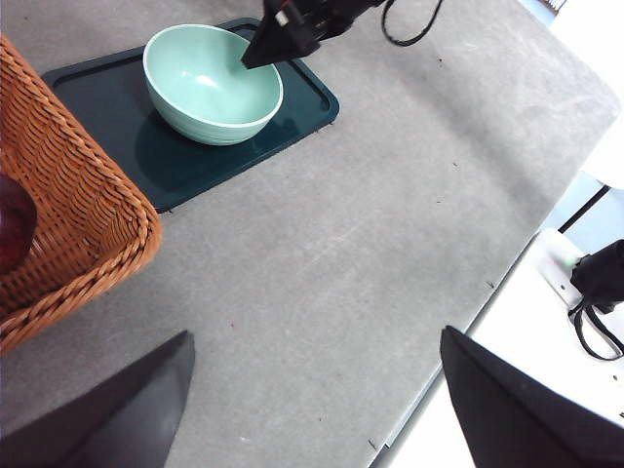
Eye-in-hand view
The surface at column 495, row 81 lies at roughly 0.69 m from the camera.
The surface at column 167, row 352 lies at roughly 0.11 m from the camera.
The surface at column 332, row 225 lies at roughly 0.43 m from the camera.
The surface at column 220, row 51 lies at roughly 0.43 m from the camera.
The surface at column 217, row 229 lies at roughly 0.38 m from the camera.
